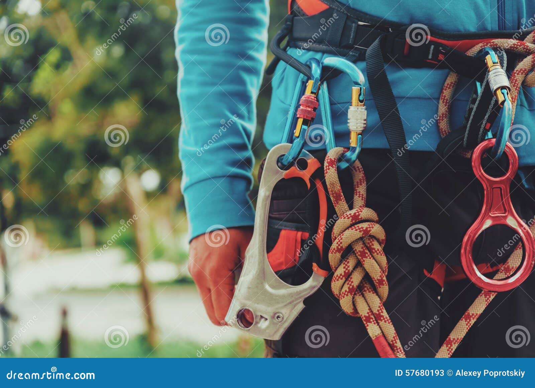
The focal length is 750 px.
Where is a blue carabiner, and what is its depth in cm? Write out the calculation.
Pixel: (502, 97)
Edges: (491, 48), (501, 156)
Size in pixels = √((501 − 491)² + (156 − 48)²) = 108 px
True size ≈ 10.5 cm
Distance = focal length × true size / size in pixels = 750 × 10.5 / 108 = 72.9 cm
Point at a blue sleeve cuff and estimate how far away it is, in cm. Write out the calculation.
Pixel: (218, 205)
Edges: (187, 211), (248, 199)
Size in pixels = √((248 − 187)² + (211 − 199)²) = 62 px
True size ≈ 7.2 cm
Distance = focal length × true size / size in pixels = 750 × 7.2 / 62 = 87.1 cm
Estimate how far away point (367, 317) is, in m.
0.74
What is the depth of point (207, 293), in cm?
85.5
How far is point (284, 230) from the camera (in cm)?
78.4
